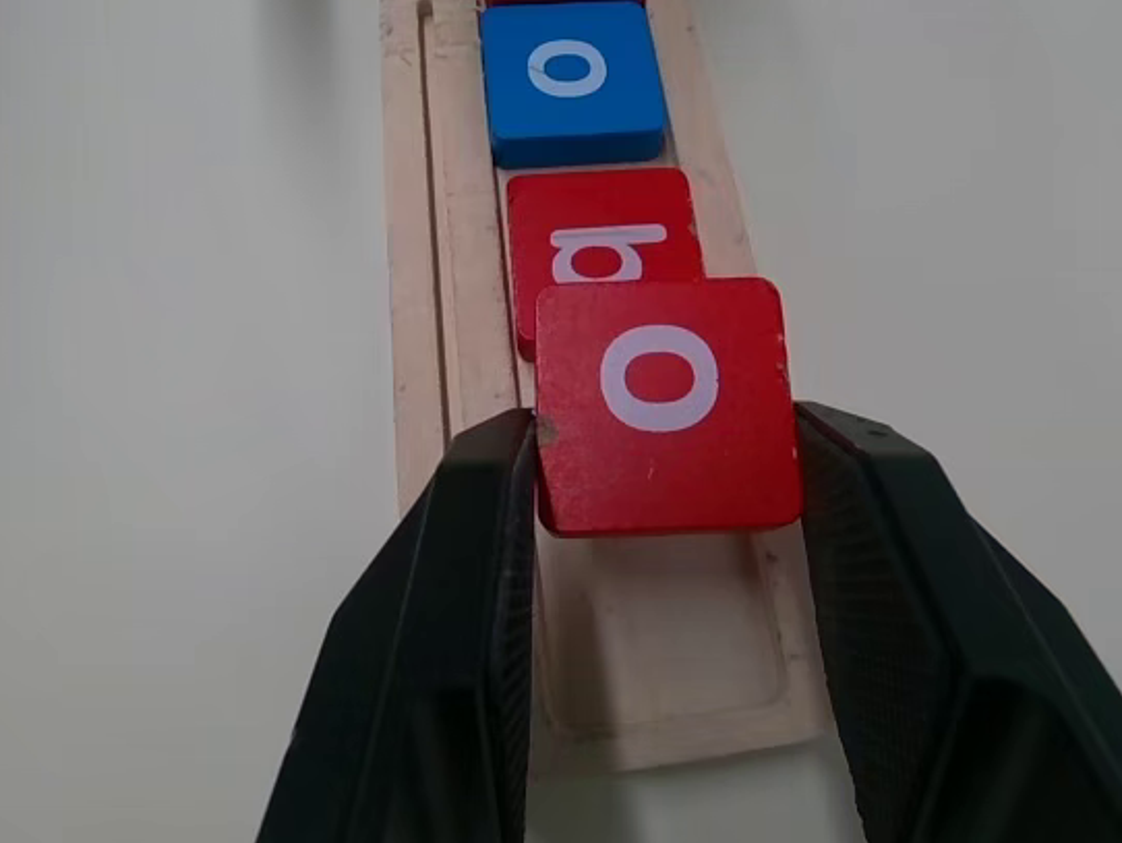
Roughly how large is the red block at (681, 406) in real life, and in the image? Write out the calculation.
True size ≈ 2.9 cm
Edges: (539, 412), (791, 402)
Apparent size = √((791 − 539)² + (412 − 402)²) = 252 px
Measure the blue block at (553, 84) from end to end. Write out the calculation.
True size ≈ 2.9 cm
Edges: (484, 89), (660, 78)
Apparent size = √((660 − 484)² + (89 − 78)²) = 176 px
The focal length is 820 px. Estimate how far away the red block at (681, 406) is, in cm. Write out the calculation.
Distance = focal length × true size ÷ apparent size = 820 × 2.9 ÷ 252 = 9.4 cm
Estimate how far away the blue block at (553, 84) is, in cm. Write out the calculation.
Distance = focal length × true size ÷ apparent size = 820 × 2.9 ÷ 176 = 13.5 cm
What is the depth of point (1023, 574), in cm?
6.7
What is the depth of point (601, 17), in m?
0.139
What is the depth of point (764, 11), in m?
0.162
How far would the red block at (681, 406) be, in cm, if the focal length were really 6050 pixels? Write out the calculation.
Distance = focal length × true size ÷ apparent size = 6050 × 2.9 ÷ 252 = 69.6 cm
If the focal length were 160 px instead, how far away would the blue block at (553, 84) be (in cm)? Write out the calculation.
Distance = focal length × true size ÷ apparent size = 160 × 2.9 ÷ 176 = 2.6 cm
